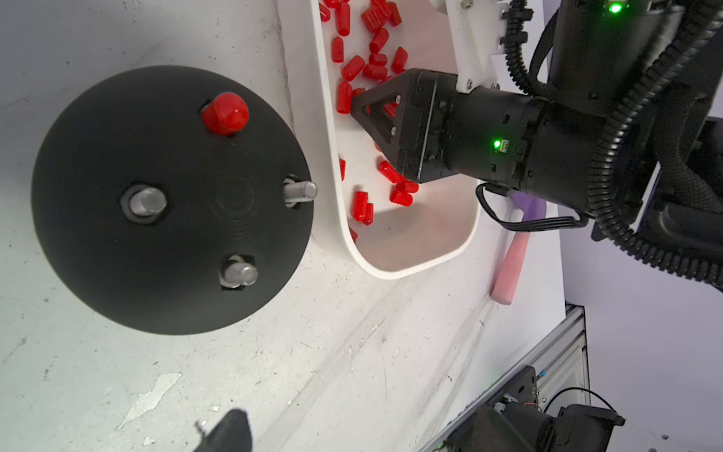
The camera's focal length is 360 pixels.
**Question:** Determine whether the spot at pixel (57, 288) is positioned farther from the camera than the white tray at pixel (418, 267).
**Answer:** No

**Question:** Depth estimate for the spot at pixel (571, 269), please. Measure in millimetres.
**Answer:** 660 millimetres

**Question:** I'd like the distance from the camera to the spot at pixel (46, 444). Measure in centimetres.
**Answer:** 19.3 centimetres

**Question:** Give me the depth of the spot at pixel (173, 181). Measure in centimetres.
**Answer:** 12.7 centimetres

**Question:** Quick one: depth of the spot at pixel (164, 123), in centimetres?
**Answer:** 13.0 centimetres

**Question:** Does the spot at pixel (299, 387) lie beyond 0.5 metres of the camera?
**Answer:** No

